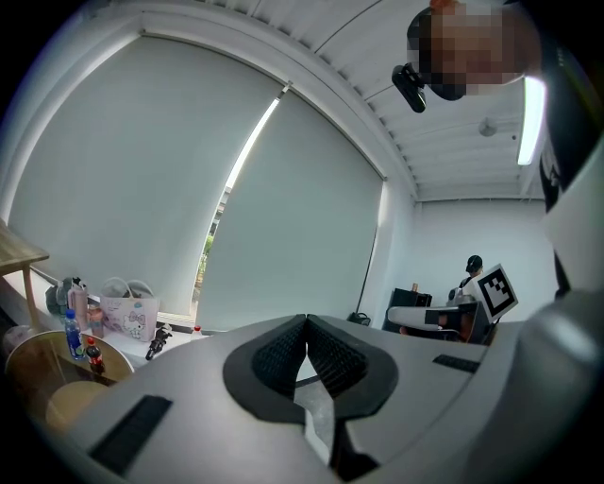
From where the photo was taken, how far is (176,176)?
0.64 m

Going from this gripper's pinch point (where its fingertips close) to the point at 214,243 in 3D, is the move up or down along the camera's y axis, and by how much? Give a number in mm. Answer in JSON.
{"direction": "up", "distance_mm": 58}

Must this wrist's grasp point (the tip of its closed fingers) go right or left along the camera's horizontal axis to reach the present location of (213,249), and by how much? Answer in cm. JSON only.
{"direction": "left", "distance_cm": 53.1}

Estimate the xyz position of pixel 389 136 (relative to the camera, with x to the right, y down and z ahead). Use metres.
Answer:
(1.102, -1.380, 1.407)

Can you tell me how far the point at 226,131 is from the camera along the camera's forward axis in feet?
2.48

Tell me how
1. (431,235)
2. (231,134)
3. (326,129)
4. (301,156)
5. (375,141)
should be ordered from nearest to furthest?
(231,134)
(301,156)
(326,129)
(375,141)
(431,235)

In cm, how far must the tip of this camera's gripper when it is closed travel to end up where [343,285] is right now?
144.0

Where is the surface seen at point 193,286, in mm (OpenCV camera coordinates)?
(-707, 276, 772)

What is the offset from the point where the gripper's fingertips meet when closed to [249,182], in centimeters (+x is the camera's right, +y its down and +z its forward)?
(-35.5, -45.1, 74.1)

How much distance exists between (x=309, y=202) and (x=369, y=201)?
3.153 feet

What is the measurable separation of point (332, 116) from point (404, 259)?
217.6 centimetres

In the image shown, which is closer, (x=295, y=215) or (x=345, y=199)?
(x=295, y=215)

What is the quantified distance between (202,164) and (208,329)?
1038 mm

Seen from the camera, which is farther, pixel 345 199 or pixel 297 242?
pixel 345 199

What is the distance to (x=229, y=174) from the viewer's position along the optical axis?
0.83 m

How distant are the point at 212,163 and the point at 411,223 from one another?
2.87 m

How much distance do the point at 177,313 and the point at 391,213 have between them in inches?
94.60

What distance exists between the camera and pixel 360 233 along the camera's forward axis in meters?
1.56

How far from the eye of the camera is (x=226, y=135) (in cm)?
76.3

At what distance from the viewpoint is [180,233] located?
2.299 feet

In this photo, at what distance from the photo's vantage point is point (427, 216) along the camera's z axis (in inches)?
82.85

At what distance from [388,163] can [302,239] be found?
1640 mm

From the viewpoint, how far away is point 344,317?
1.51 m

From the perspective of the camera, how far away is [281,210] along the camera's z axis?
0.99 m

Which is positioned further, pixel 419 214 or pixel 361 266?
pixel 419 214

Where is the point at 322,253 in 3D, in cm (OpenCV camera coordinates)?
(16.7, 8.4, 123.8)

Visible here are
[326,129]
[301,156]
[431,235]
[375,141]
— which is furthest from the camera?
[431,235]
